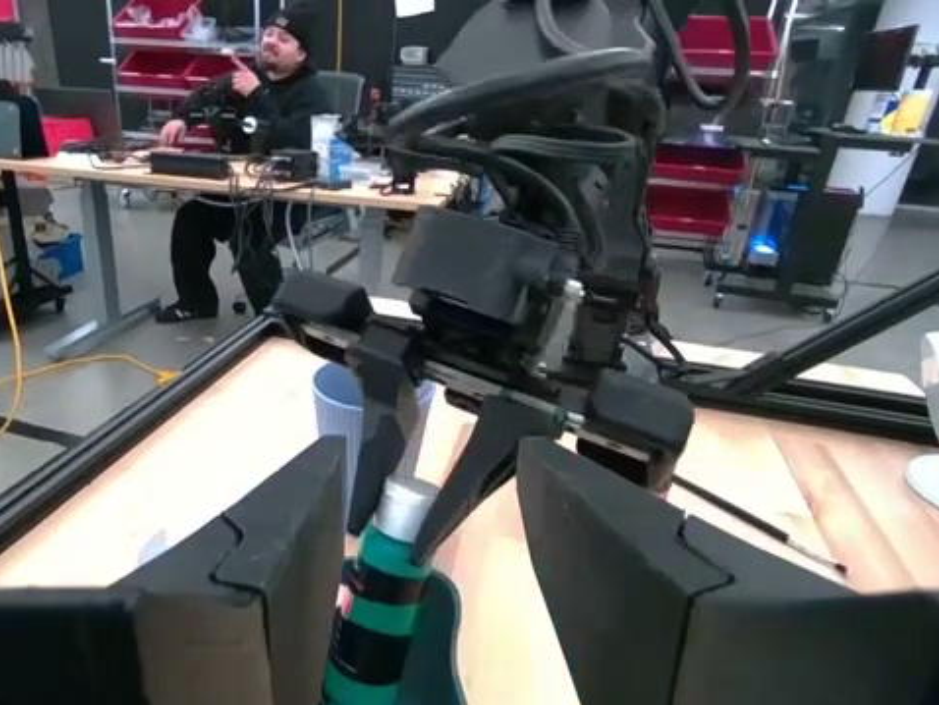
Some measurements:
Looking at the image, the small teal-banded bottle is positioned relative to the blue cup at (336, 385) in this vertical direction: down.
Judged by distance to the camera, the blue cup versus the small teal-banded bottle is farther.
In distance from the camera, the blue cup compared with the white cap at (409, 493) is farther.
